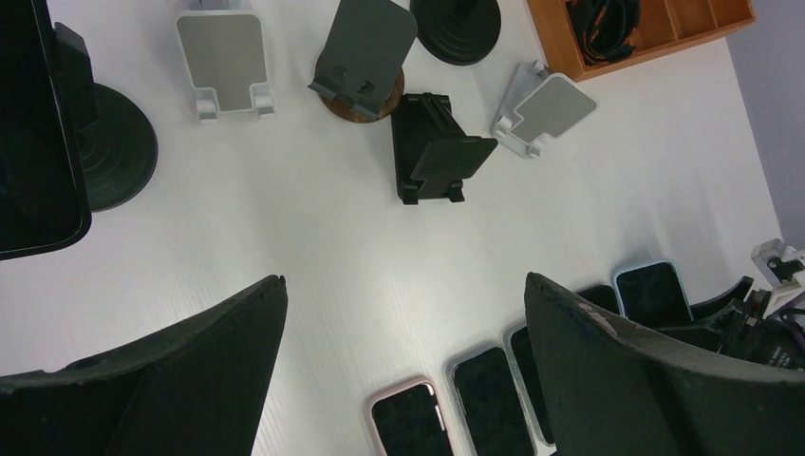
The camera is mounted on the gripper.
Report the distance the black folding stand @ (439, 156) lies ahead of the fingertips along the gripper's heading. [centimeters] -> 21.0cm
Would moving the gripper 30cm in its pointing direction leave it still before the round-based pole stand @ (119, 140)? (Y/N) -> N
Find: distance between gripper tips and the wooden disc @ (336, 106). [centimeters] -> 31.4cm
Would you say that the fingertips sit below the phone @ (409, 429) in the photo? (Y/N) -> N
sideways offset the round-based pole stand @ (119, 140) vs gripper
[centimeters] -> left 24.4cm
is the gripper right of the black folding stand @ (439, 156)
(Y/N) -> N
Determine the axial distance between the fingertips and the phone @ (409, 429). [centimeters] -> 2.8cm
